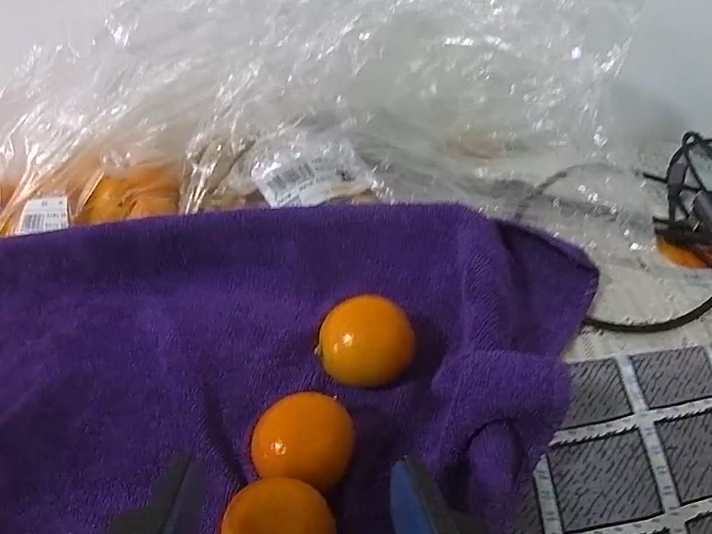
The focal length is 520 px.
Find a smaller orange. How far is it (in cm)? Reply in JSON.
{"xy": [368, 342], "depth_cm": 17.4}
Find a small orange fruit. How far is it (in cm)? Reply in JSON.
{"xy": [279, 532], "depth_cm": 12.6}
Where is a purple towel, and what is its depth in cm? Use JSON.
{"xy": [125, 345], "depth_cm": 23.3}
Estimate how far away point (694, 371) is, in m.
0.157
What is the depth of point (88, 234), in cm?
26.0
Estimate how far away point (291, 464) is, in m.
0.148
